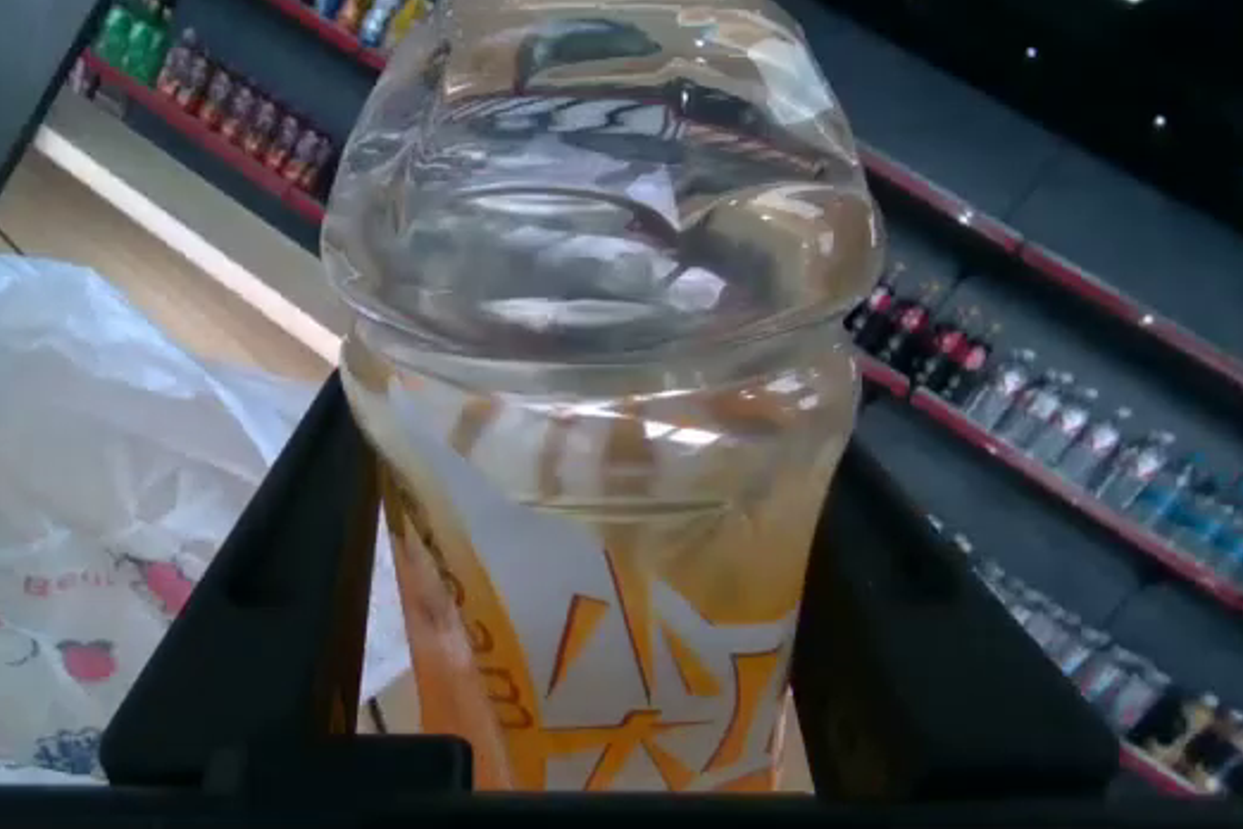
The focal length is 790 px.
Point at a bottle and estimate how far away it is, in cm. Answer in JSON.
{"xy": [1098, 439], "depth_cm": 172.1}
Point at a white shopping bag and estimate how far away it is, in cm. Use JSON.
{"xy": [10, 458], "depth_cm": 48.7}
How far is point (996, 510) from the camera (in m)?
1.81
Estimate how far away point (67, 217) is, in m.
0.68
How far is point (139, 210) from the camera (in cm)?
54.7
